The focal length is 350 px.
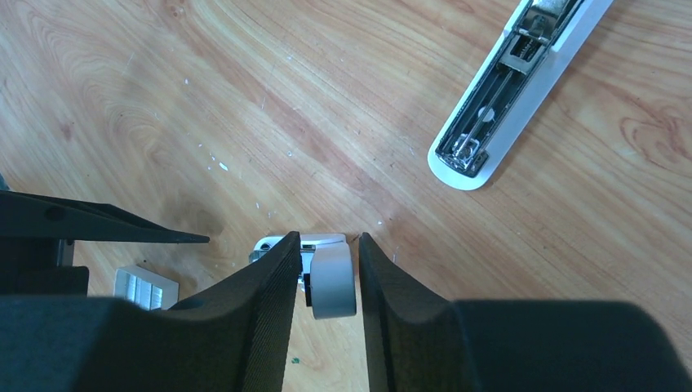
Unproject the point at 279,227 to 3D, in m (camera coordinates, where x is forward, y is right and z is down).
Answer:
(0.216, -0.039, 0.021)

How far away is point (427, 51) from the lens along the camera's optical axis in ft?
0.57

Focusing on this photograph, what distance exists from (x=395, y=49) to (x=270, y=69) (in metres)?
0.08

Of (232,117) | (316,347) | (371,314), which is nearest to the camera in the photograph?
(371,314)

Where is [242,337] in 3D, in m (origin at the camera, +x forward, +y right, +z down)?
(0.067, -0.019, 0.027)

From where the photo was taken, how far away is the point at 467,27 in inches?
6.44

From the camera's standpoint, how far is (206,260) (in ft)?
0.80

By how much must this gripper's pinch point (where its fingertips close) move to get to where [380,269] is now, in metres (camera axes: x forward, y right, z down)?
(-0.048, 0.017, 0.002)

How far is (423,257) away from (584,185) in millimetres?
77

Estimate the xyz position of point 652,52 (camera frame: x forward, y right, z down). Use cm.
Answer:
(13.4, 11.9, -5.4)

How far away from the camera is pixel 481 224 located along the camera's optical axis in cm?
16.4

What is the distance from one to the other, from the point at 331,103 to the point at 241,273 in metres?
0.12

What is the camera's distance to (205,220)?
0.24 m

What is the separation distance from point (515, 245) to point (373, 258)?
8.3 centimetres

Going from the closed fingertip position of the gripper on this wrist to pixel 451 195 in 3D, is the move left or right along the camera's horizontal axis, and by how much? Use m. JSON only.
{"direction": "right", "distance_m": 0.059}

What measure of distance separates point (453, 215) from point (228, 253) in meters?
0.15

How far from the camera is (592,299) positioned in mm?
145

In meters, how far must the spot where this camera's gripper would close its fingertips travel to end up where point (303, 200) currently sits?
0.06

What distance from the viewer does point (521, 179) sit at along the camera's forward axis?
0.16 m

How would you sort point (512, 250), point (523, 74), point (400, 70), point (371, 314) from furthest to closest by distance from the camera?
point (400, 70) → point (512, 250) → point (523, 74) → point (371, 314)

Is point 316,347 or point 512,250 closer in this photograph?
point 512,250

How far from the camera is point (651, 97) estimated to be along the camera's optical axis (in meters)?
0.14

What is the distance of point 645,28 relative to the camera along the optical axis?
0.14 meters

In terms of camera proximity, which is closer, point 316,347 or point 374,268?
point 374,268

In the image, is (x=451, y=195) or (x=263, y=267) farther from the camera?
(x=451, y=195)

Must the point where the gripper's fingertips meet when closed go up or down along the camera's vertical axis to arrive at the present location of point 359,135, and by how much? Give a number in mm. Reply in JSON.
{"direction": "up", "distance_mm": 51}

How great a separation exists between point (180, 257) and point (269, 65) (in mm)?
152
